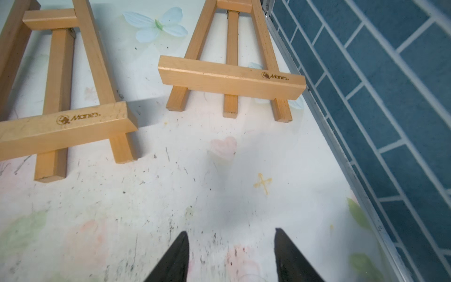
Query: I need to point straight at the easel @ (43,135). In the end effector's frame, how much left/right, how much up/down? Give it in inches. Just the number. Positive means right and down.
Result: (-6.9, -1.2)
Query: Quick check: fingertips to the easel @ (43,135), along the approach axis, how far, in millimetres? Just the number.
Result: 74
